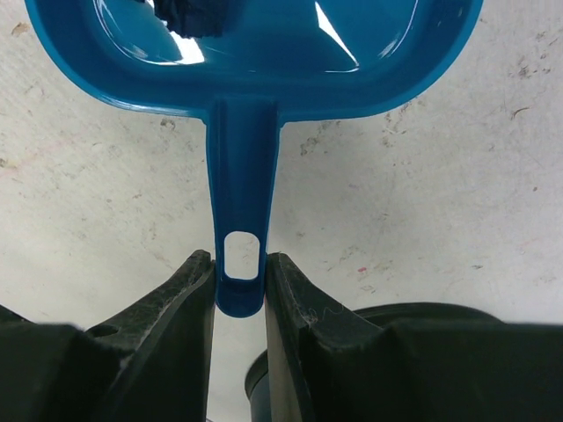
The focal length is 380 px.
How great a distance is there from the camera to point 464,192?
209 millimetres

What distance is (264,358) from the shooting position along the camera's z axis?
30.2 centimetres

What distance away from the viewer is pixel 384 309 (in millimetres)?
274

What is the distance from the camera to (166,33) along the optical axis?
11.4 cm

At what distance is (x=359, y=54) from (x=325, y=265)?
0.475 feet

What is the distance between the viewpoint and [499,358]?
0.109 feet

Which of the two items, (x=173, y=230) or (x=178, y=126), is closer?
(x=178, y=126)

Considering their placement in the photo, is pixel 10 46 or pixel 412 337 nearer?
pixel 412 337

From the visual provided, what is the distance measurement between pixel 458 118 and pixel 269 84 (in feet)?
0.333

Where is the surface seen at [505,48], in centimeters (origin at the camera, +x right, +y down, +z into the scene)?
(8.8, -6.4, 15.9)

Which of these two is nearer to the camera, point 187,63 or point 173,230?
point 187,63

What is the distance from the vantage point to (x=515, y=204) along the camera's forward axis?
220 mm

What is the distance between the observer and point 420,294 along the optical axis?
10.66 inches

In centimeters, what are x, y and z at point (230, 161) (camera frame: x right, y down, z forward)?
(-1.6, -1.5, 11.7)

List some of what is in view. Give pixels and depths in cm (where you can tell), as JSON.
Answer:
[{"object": "dustpan", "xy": [255, 61], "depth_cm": 11.9}, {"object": "dark scrap", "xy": [195, 16]}]

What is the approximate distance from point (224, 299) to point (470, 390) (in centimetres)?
11.5

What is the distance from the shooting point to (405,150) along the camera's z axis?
18.7 cm
